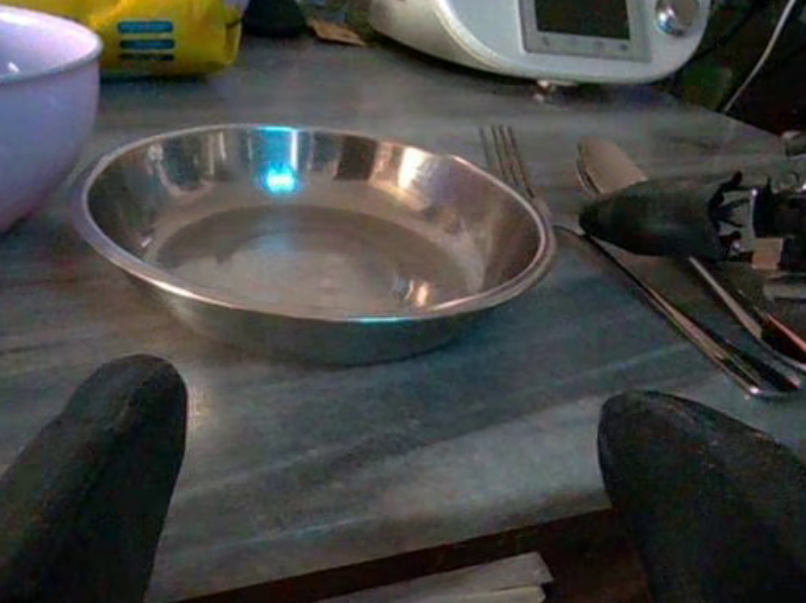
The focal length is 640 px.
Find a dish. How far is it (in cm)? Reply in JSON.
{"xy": [312, 231], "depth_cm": 24.7}
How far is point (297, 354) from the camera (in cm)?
17.6
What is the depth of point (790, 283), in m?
0.22
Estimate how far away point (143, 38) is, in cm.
36.5
